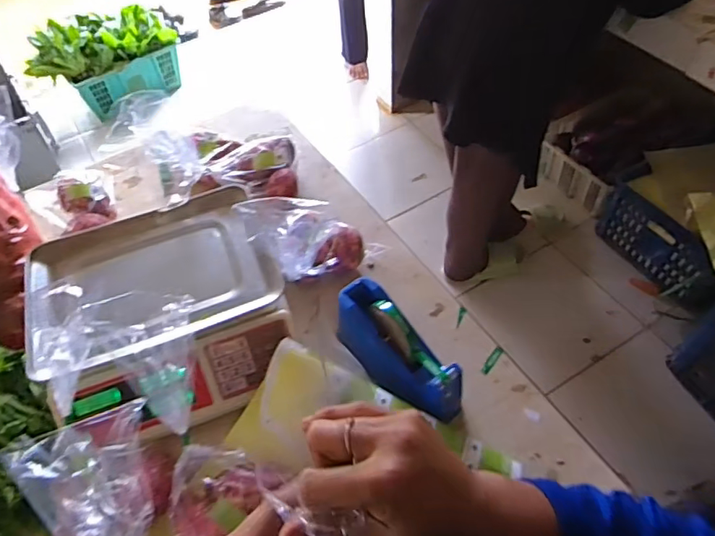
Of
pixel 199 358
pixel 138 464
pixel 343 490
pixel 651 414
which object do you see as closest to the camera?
pixel 343 490

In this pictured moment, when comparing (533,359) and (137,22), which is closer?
(533,359)

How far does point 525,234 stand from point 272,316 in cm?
126.8

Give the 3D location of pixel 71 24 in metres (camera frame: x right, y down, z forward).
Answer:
(-1.143, -0.975, 2.122)

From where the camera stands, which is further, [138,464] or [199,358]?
[199,358]

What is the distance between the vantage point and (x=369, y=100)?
239.0cm

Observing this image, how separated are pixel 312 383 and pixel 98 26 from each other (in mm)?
2146

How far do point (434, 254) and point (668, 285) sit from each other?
0.743 m

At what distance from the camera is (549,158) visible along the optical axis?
1.882 metres

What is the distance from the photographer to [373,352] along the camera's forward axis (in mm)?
680

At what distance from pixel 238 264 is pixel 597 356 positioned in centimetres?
130.8

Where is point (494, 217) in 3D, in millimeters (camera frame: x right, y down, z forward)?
(375, -136, 1459)

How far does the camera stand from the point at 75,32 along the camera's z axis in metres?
2.106

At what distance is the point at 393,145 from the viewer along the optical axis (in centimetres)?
214.8

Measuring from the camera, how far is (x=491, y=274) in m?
1.717

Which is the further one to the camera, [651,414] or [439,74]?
[651,414]

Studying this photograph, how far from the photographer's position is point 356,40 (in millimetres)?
2377

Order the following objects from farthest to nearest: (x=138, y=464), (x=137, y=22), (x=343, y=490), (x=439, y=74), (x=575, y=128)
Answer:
(x=137, y=22)
(x=575, y=128)
(x=439, y=74)
(x=138, y=464)
(x=343, y=490)

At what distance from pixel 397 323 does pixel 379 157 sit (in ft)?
5.383

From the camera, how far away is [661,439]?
59.86 inches

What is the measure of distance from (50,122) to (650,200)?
7.505 ft

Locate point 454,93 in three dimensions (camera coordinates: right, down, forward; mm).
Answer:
(199, -356, 1098)

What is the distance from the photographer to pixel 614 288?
1.697 meters
